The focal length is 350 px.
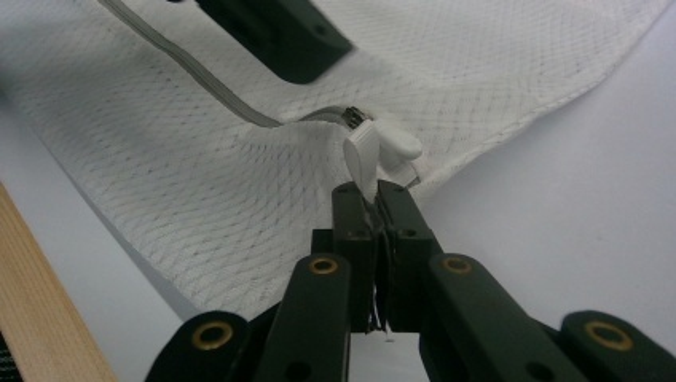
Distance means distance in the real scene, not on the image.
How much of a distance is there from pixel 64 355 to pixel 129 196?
69mm

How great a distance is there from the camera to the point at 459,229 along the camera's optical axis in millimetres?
159

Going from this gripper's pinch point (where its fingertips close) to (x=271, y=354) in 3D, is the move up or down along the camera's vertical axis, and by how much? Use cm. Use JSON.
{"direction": "down", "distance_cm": 1.8}

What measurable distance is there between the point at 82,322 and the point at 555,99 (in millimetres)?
256

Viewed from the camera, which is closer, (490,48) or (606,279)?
(606,279)

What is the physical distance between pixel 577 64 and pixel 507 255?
0.145m

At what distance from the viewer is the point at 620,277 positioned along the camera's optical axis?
5.67 inches

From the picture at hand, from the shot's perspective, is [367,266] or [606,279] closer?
[367,266]

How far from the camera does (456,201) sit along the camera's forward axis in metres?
0.167

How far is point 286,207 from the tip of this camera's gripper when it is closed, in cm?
5.4

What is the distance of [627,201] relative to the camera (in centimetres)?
16.3

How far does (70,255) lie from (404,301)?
0.155 m

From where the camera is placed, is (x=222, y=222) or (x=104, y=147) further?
(x=104, y=147)

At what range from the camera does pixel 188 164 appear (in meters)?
0.174

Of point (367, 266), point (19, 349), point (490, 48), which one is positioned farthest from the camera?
point (490, 48)

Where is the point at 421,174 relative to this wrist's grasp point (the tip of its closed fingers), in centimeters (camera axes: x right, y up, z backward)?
(3.1, 1.4, -5.2)

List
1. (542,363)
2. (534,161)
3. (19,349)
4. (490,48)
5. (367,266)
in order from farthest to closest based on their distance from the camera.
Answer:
(490,48) → (534,161) → (19,349) → (367,266) → (542,363)

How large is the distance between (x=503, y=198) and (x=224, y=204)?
13.3cm

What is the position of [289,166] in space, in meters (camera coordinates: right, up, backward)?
(-0.023, 0.012, -0.167)

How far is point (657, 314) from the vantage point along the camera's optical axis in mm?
136

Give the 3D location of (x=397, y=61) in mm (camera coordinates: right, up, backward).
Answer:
(39, 83, -221)

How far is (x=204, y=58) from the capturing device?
22.1cm

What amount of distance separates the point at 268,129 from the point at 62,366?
132 millimetres

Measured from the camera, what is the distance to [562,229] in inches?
6.17

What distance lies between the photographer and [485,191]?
0.168 meters

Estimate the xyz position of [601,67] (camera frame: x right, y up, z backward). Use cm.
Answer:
(16.3, 7.6, -21.2)

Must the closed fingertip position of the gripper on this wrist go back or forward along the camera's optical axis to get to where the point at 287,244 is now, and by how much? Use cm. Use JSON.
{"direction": "forward", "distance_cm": 2.8}
